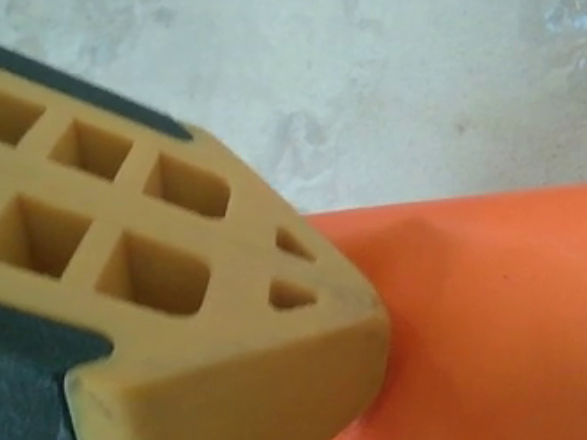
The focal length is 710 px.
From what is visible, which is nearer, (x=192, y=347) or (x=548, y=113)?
(x=192, y=347)

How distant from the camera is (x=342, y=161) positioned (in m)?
0.299

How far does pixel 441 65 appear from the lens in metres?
0.270

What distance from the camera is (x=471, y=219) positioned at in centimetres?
8.3

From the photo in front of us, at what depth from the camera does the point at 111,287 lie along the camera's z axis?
0.070 m

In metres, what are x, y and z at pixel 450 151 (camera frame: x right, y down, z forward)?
(0.058, -0.025, 0.262)

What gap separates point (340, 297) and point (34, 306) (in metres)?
0.034

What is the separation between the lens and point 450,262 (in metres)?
0.083

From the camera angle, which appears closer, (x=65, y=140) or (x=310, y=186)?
(x=65, y=140)

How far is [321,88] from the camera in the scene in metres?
0.313

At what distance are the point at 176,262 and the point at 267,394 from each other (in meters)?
0.017

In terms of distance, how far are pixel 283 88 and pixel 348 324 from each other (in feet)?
0.861

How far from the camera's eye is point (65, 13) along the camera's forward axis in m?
0.484

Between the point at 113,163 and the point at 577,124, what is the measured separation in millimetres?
182

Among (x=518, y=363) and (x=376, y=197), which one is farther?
(x=376, y=197)

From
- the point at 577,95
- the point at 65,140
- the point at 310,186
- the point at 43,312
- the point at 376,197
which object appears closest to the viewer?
the point at 43,312

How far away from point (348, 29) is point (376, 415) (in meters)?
0.241

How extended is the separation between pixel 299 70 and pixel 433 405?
257 mm

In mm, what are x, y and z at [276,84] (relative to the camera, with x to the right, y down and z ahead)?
(-8, -62, 333)

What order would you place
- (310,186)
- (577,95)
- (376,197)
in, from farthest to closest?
(310,186)
(376,197)
(577,95)

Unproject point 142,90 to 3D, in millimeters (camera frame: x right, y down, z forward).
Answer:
(-85, -73, 411)

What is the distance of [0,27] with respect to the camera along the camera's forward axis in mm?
555

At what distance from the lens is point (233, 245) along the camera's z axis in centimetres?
8.0
